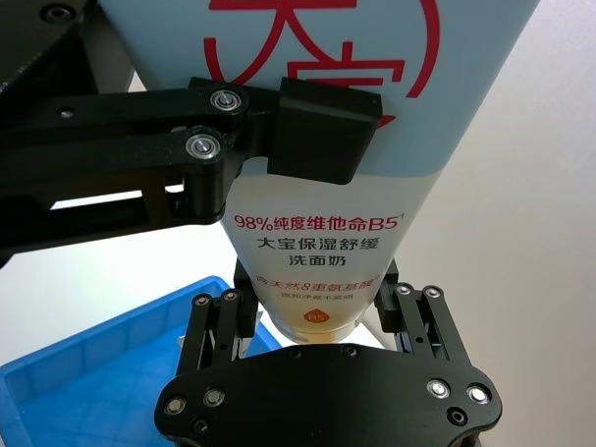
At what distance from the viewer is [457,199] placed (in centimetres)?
44.7

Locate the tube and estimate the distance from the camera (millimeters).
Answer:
[323, 244], 120 millimeters

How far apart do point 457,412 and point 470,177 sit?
37.2 centimetres

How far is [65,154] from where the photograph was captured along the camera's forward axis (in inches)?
2.72

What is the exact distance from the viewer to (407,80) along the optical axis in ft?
0.243

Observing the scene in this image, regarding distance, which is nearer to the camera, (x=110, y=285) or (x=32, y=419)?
(x=32, y=419)

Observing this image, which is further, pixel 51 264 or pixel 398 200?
pixel 51 264

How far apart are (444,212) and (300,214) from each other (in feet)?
1.297

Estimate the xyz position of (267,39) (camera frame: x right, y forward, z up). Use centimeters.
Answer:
(-0.6, 7.0, 3.4)

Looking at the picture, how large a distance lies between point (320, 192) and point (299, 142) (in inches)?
0.94

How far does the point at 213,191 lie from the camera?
77mm

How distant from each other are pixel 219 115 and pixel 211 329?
9.9cm

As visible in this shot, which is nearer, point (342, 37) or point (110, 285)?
point (342, 37)

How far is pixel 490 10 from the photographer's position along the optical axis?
0.064m

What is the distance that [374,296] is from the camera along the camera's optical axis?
0.159 meters

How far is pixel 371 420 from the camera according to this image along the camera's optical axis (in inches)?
3.97

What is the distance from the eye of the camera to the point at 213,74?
0.256 feet

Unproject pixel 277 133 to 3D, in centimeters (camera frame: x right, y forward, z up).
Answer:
(-0.4, 7.8, 1.8)
